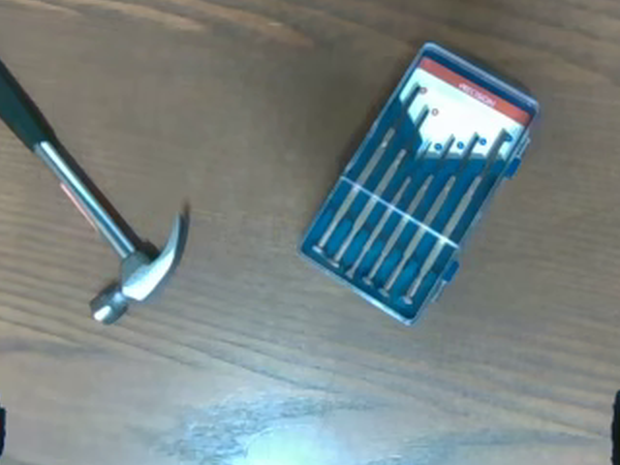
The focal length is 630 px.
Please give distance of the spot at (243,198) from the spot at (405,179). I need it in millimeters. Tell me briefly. Approximately 87 mm.
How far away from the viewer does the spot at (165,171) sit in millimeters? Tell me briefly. About 341 mm.
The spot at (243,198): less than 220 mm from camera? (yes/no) no
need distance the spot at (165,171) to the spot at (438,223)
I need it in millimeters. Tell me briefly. Around 148 mm.
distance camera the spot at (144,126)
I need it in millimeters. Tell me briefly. I'd estimate 344 mm.
